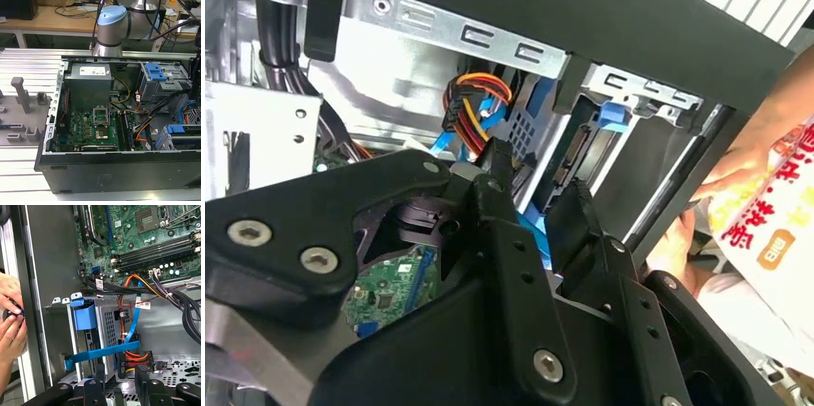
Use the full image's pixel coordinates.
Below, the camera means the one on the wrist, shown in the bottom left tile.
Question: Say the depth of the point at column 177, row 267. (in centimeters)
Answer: 28 cm

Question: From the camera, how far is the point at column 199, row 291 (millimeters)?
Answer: 279 mm

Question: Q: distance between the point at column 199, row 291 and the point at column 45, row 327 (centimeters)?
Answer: 26 cm

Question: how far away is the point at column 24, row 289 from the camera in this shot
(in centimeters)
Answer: 24 cm

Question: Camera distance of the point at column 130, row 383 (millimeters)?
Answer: 228 mm

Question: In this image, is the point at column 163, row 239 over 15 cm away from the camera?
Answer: yes

